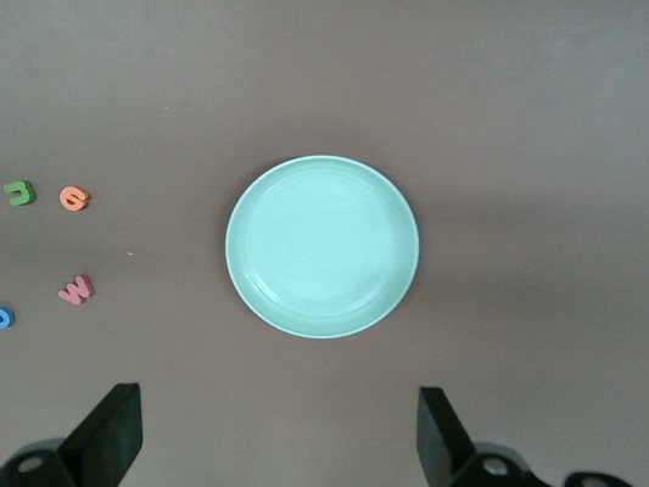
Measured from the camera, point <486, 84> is 46.0 centimetres away.
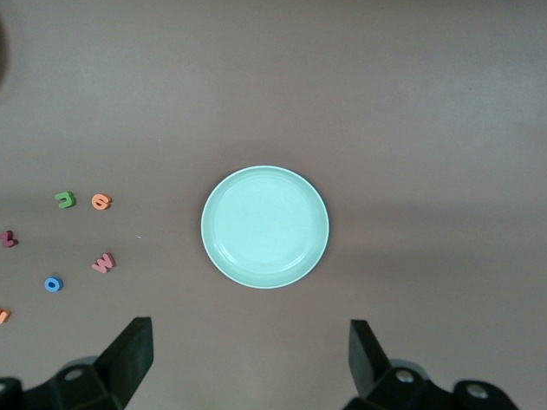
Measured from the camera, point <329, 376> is 60.1 centimetres away.
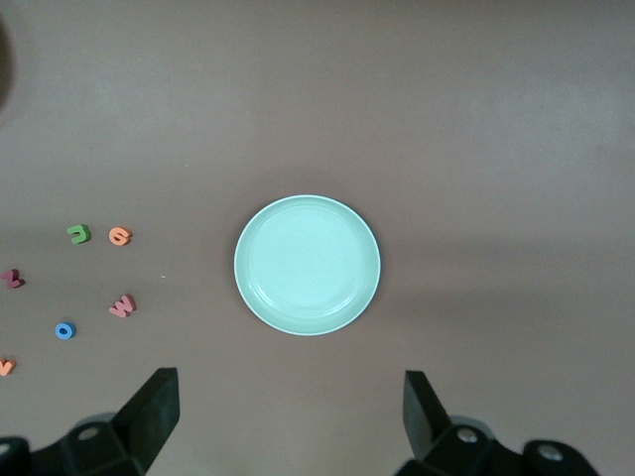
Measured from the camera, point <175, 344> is 57.3 centimetres away.
